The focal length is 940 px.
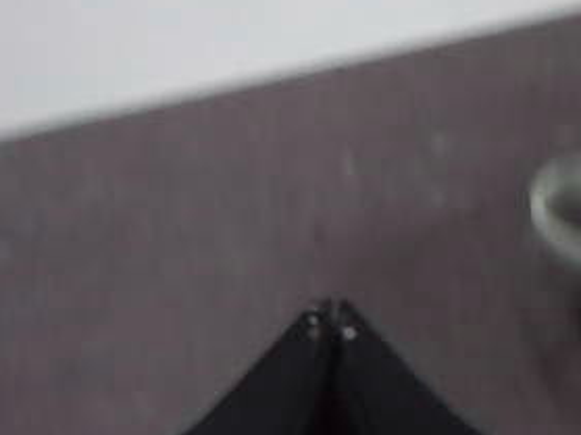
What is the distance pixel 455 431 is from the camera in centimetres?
9.5

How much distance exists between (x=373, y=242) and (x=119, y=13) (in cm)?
36.1

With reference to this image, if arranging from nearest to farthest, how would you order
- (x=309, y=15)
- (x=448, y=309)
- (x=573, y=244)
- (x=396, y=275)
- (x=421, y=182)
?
(x=573, y=244), (x=448, y=309), (x=396, y=275), (x=421, y=182), (x=309, y=15)

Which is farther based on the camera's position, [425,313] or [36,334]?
[36,334]

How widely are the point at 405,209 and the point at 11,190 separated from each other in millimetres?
322

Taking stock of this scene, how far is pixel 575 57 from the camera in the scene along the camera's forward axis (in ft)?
2.340

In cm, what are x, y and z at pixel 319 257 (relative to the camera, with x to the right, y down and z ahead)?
(1.7, 2.3, 55.9)

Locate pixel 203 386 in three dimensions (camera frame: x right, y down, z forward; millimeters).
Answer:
(-43, 83, 479)

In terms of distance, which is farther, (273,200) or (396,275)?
(273,200)

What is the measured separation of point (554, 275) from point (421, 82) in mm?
293

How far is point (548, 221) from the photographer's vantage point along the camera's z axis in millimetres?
315

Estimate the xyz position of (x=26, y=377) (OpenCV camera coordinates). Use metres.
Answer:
(-0.140, 0.084, 0.518)

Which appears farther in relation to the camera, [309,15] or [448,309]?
[309,15]

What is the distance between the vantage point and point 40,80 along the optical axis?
0.823 meters

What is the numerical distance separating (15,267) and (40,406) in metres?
0.156

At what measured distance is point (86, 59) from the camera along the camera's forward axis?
0.816m

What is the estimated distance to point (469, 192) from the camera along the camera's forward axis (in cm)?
58.4

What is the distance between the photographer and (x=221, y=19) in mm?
806

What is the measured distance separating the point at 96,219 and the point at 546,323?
1.085 ft

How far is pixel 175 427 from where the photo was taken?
456 mm

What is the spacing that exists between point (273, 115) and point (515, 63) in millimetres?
196

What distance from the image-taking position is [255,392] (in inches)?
4.09

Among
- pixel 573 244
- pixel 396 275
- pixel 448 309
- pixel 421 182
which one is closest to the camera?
pixel 573 244
